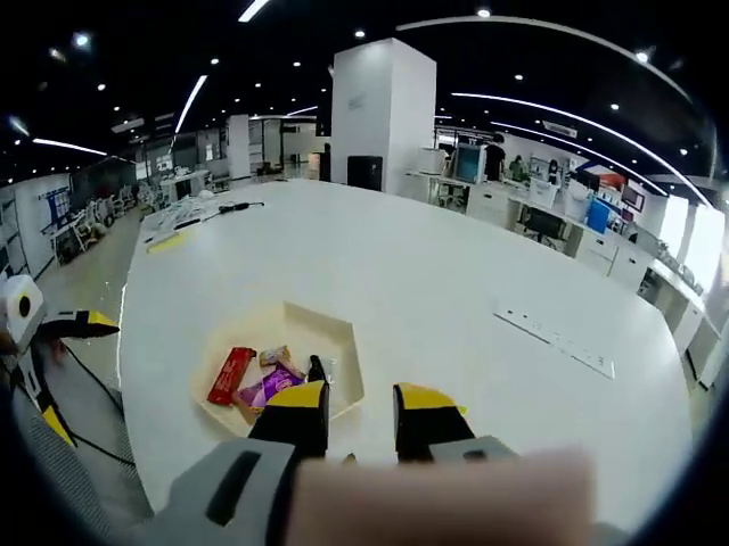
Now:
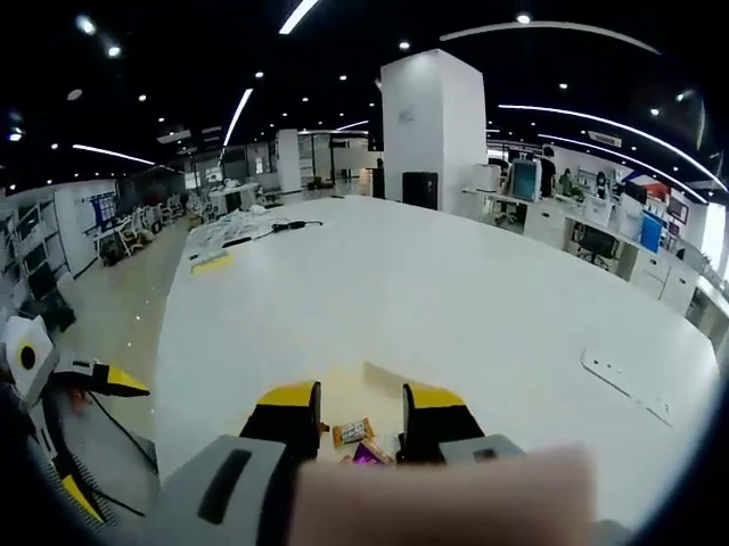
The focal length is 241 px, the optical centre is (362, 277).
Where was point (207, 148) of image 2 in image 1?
[159, 136]
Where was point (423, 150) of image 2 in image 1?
[370, 135]
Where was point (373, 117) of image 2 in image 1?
[323, 103]
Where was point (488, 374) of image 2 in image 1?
[396, 316]
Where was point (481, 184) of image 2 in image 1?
[425, 167]
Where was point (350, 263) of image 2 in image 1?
[285, 236]
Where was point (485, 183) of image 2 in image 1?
[429, 166]
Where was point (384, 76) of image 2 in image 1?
[337, 63]
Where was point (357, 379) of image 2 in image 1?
[281, 318]
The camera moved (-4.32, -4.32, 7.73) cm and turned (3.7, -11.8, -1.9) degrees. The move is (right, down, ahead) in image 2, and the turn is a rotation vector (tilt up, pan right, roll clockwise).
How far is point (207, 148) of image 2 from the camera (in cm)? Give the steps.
Same point in image 1: (159, 136)
Lens distortion: too large to triangulate
Estimated depth: about 500.8 cm
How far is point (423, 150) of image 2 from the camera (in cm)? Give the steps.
Same point in image 1: (370, 135)
Lens distortion: too large to triangulate
Estimated depth: about 250.9 cm
